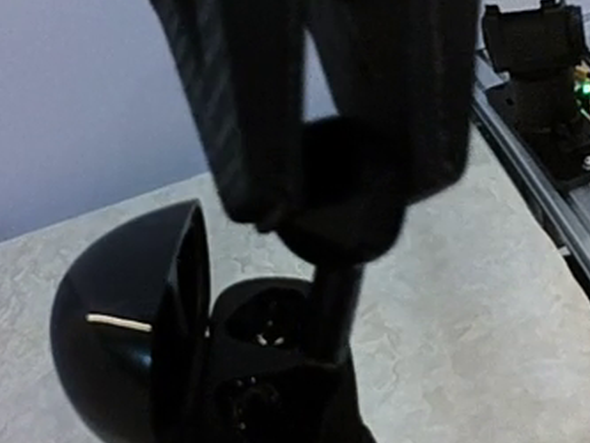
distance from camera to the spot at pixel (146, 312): 0.07m
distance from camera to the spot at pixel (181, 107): 0.74m
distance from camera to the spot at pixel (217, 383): 0.07m
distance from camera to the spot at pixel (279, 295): 0.09m
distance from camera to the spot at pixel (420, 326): 0.42m
